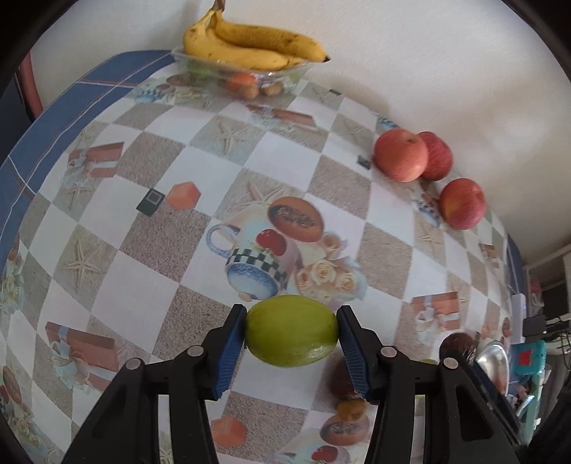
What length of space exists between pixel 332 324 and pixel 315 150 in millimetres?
199

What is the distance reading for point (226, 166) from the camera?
7.72 inches

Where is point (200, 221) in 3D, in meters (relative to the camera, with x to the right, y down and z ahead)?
(-0.075, -0.026, 0.174)

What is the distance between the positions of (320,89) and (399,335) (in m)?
0.381

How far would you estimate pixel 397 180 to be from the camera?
24.9 cm

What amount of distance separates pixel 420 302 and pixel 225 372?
0.216m

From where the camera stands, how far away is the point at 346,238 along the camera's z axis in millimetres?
204

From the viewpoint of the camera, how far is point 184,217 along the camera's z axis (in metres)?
0.171

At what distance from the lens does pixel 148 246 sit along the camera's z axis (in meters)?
0.155

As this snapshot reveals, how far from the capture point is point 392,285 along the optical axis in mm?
203

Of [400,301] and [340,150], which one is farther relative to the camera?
[340,150]

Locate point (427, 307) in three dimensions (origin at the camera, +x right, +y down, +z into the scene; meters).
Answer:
(0.156, 0.063, 0.207)

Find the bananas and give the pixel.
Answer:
(251,43)

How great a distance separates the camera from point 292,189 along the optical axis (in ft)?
0.674

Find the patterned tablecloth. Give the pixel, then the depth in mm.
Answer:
(150, 228), 160 mm

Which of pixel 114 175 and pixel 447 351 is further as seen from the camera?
pixel 114 175

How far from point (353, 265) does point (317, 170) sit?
0.105 meters

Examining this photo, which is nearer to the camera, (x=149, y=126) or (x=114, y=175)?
(x=114, y=175)

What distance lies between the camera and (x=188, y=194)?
178 millimetres
